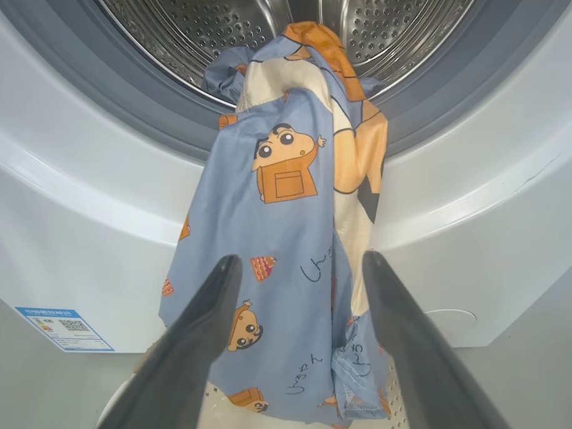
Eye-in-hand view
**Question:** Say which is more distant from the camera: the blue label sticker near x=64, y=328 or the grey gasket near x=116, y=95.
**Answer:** blue label sticker

